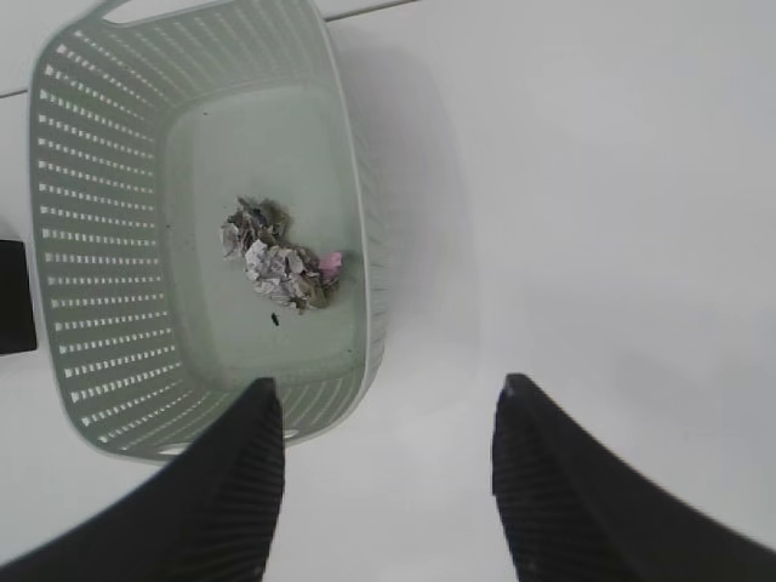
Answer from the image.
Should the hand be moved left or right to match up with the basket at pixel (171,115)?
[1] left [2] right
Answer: [1] left
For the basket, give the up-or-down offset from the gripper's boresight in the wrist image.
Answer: 0.7 cm up
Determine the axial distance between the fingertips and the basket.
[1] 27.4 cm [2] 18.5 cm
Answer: [1] 27.4 cm
